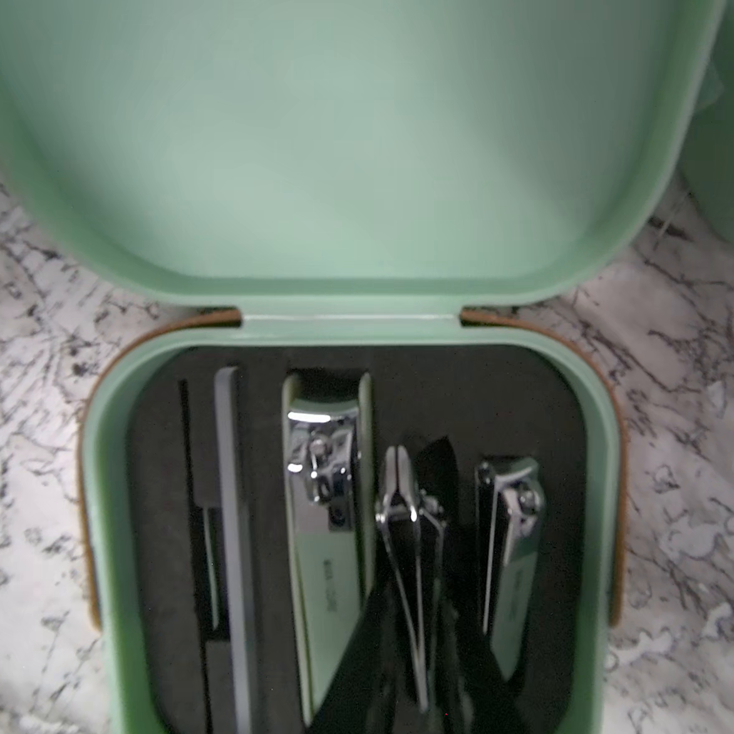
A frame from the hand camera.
the open mint-green rounded-square plastic case at (105, 520) lateral offset from jaws: left: 7 centimetres
the black foam insert at (418, 390) in-plane TCP correction: left: 0 centimetres, up: 4 centimetres
the black foam insert at (418, 390) approach depth from fingertips: 2 centimetres
Up/down to aim the jaws at the open mint-green rounded-square plastic case at (105, 520) (camera frame): up
